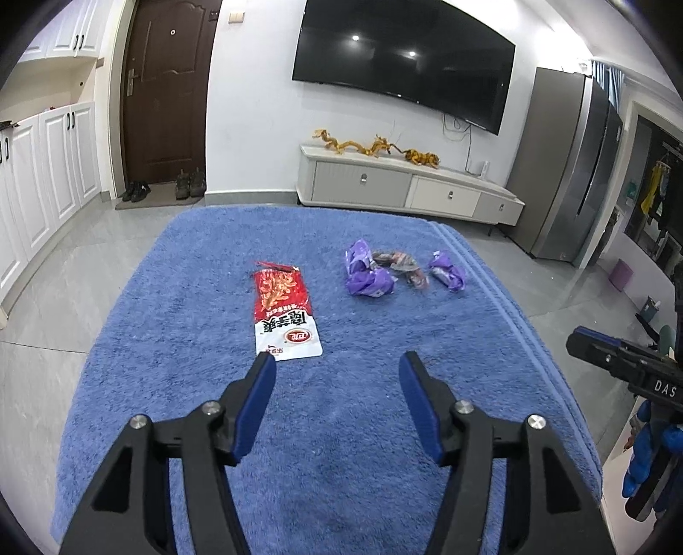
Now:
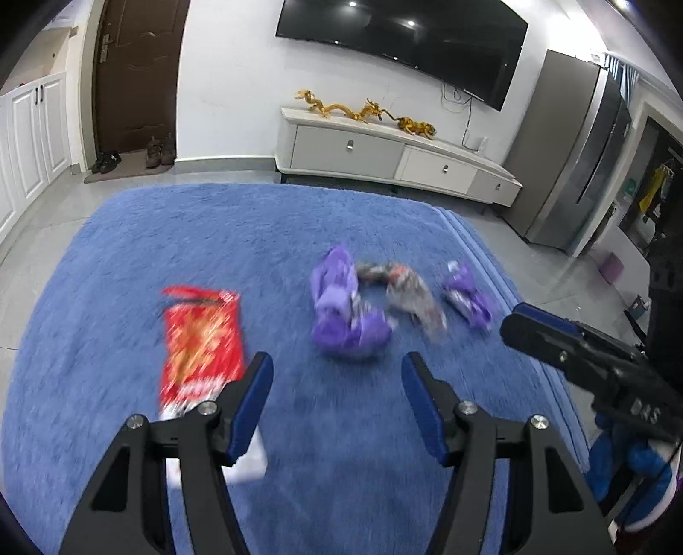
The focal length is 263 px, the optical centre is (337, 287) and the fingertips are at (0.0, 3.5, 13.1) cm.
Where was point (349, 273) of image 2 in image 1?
[367, 255]
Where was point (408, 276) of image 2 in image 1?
[404, 257]
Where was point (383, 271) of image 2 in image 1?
[388, 256]
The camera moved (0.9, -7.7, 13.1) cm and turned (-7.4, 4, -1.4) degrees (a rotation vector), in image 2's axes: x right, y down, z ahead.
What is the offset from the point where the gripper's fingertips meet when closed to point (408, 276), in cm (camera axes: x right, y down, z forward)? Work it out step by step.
In image 1: (404, 257)
Lens distortion: small
With the camera's turn undone = (404, 257) rotated by (7.4, -4, 1.4) degrees = (387, 224)
Parallax in y = 224 - 276 = -52 px
Pixels from centre = 224 - 287 = -63 px
Depth = (focal length * move down - pixels from centre * move ahead) / parallax = (263 * (-7.7) - (-63) * 13.1) / (-52) = (-2025.1 - (-825.3)) / (-52) = -1199.8 / (-52) = 23.1 cm
Right of the camera: about 6.4 cm
Down from the camera: about -1.0 cm
Offset = (right, down, depth) - fingertips = (6.4, -1.0, 23.1) - (0.0, 3.5, 13.1) = (6.4, -4.5, 10.0) cm
Between the fingers? no
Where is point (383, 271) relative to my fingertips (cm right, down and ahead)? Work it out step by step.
In image 1: (388, 256)
Lens distortion: small
With the camera's turn undone = (388, 256) rotated by (7.4, -4, 1.4) degrees = (371, 222)
Parallax in y = 222 - 271 = -49 px
Pixels from centre = 222 - 287 = -65 px
Depth = (focal length * move down - pixels from centre * move ahead) / parallax = (263 * (-7.7) - (-65) * 13.1) / (-49) = (-2025.1 - (-851.5)) / (-49) = -1173.6 / (-49) = 24.0 cm
Right of the camera = (x - centre x) * depth / focal length = (383 - 337) * 24.0 / 263 = 4.2 cm
Down from the camera = (y - centre y) * depth / focal length = (271 - 287) * 24.0 / 263 = -1.5 cm
Offset = (right, down, depth) - fingertips = (4.2, -1.5, 24.0) - (0.0, 3.5, 13.1) = (4.2, -5.0, 10.9) cm
Between the fingers? no
